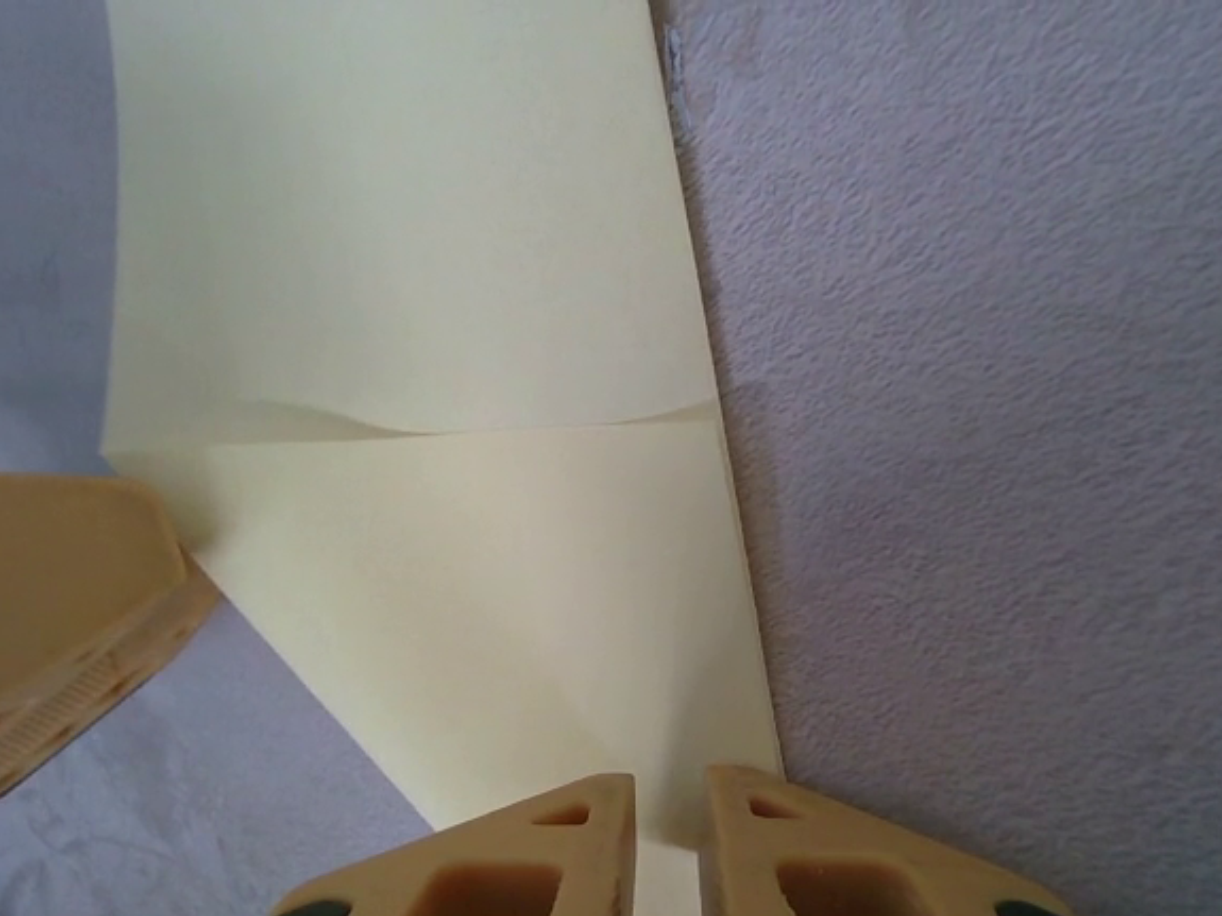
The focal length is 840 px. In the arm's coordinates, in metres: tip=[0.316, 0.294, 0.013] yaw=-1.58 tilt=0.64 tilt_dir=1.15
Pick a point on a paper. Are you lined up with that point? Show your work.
Paper: pixel (411, 398)
Spot straight below the gripper: (678, 803)
Gap right in the image ≈ -0.042 m
Gap up in the image ≈ 0.043 m
Image right, in the arm's axes = (cos(yaw), sin(yaw)) = (cos(-1.58), sin(-1.58)) = (-0.009, -1.000)
Image up, in the arm's axes = (-sin(yaw), cos(yaw)) = (1.000, -0.009)
Move = gap right × image right + gap up × image up = -0.042 × (-0.009, -1.000) + 0.043 × (1.000, -0.009) = (0.043, 0.042) m
Goal = tip + move = (0.316, 0.294) + (0.043, 0.042) = (0.359, 0.336) m
Length of the move = √(0.043² + 0.042²) = 0.060 m
Lined up (within 0.02 m)? 0.060 ≥ 0.02, so no
